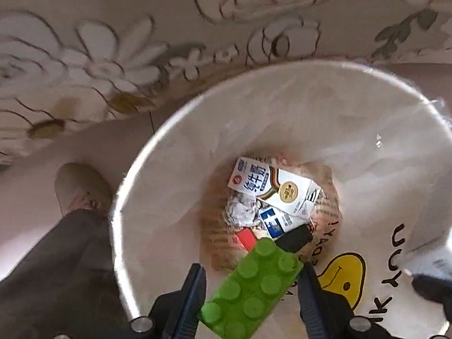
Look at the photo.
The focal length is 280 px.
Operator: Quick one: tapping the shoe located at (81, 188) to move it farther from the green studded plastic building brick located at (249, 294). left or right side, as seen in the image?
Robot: right
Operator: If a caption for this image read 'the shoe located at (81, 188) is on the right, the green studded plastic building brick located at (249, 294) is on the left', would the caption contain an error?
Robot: yes
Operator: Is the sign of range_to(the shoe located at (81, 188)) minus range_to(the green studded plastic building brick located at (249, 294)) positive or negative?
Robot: positive
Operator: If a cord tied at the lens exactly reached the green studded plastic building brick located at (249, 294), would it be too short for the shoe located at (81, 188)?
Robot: yes
